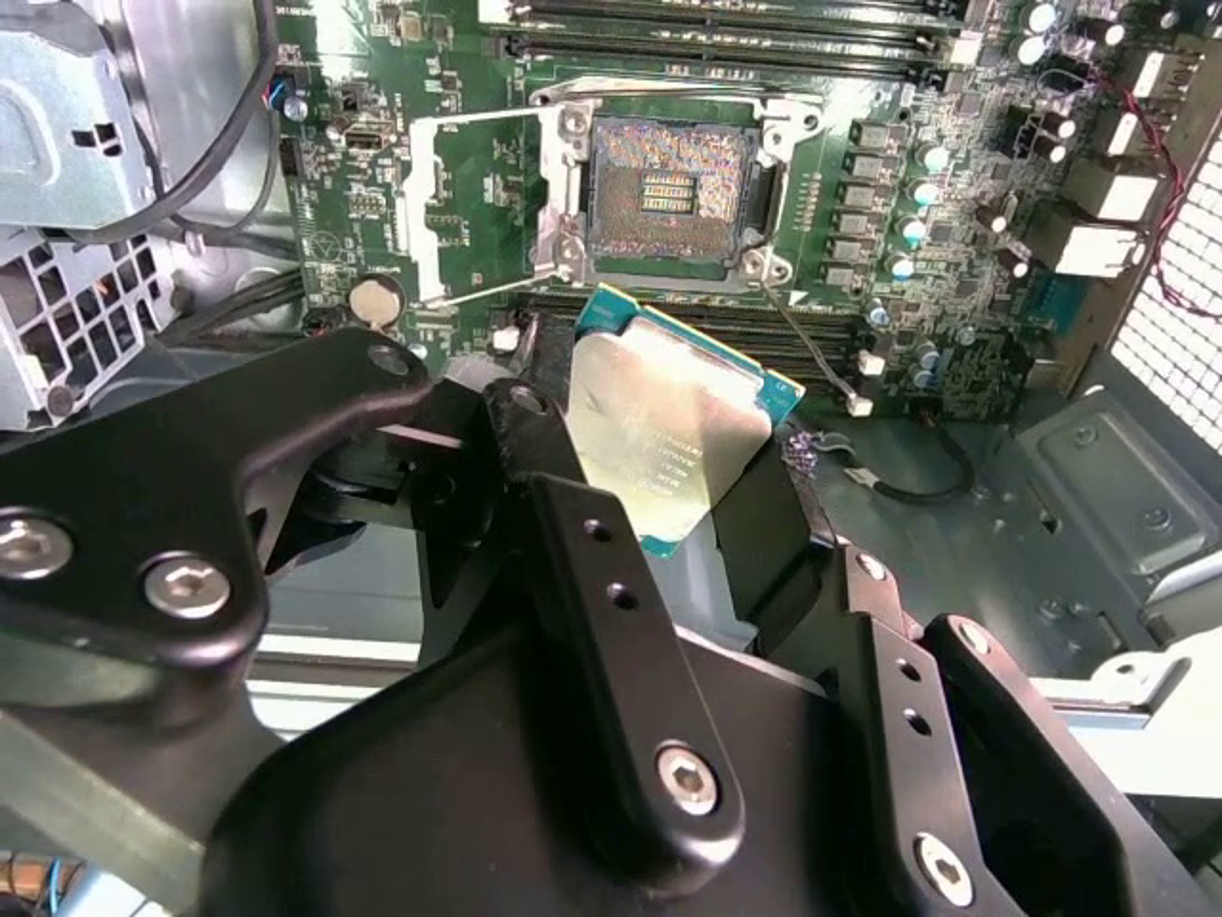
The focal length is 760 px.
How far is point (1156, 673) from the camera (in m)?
0.21
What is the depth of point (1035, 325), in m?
0.30
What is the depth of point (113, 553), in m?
0.06
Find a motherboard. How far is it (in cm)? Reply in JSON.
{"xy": [919, 176], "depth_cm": 27.3}
